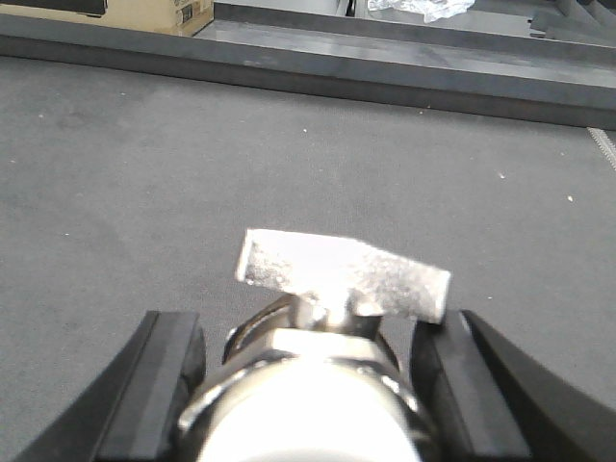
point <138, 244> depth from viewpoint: 22.2 in
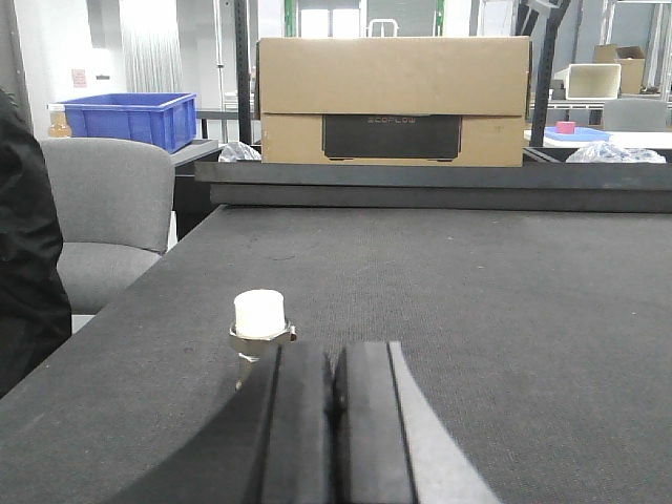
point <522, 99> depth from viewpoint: 35.7 in
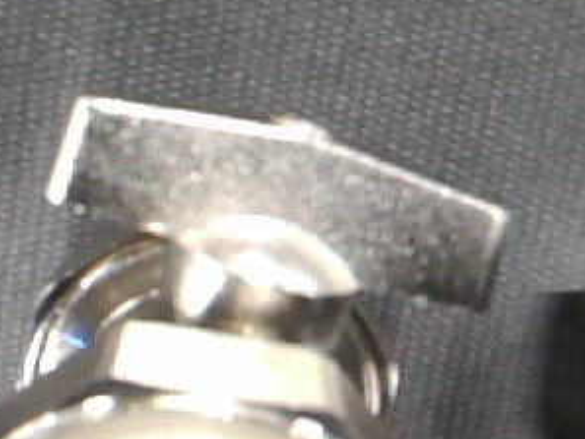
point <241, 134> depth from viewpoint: 3.8 in
